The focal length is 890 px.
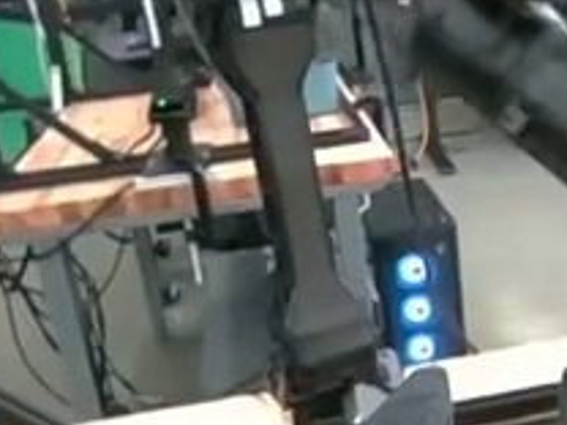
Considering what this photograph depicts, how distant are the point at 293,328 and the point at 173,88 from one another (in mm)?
1270

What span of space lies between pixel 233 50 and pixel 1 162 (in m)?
1.362

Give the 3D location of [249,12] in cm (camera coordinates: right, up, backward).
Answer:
(-2.0, 13.7, -63.0)

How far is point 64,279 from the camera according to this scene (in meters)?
1.807

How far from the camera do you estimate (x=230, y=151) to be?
1.847m

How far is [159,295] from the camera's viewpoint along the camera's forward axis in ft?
10.151

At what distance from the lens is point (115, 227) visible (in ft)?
5.696

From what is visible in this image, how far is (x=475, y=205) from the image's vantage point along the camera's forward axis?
3875 mm

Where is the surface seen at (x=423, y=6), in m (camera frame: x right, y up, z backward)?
(0.062, 0.090, -0.387)

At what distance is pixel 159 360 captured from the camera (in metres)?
2.787

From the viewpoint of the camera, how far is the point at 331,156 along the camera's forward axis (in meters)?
1.759

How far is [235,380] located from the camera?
8.408 feet

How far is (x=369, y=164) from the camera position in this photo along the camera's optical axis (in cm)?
172.5

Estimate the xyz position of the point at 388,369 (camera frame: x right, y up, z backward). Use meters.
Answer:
(0.104, -0.154, -0.863)
